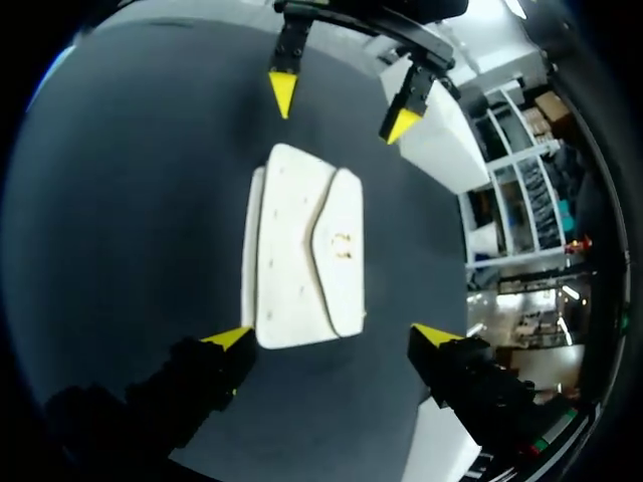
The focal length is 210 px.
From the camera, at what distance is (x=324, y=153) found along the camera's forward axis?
318 mm

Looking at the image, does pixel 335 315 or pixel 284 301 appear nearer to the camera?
pixel 284 301

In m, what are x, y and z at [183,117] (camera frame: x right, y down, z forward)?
(-0.197, -0.175, 0.189)

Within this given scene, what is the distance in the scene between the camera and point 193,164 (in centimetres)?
19.8

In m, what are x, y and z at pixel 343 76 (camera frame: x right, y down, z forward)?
(0.027, -0.432, 0.402)

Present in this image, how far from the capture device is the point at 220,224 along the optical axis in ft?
0.70

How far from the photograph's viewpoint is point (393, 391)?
32.3 cm

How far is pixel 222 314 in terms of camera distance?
19.8 centimetres

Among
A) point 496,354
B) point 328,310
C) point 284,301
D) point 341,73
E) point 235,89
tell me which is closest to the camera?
point 284,301

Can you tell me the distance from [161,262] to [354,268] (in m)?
0.21

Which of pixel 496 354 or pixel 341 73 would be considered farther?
pixel 496 354

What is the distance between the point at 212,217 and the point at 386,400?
1.308 ft

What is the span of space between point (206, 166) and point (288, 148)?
0.341 feet

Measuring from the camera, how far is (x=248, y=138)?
0.803 ft

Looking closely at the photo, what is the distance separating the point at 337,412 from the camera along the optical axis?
0.25 meters

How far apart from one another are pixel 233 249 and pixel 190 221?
59 mm

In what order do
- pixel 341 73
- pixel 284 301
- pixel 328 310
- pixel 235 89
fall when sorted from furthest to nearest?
pixel 341 73 > pixel 235 89 > pixel 328 310 > pixel 284 301

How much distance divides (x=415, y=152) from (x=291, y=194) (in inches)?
15.12

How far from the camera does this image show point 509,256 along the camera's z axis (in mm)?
1691

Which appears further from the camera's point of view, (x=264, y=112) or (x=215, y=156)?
(x=264, y=112)

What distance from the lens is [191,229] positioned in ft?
0.63

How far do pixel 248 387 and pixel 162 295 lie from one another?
0.455 ft

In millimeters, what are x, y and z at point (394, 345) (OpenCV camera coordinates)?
(109, 168, 338)
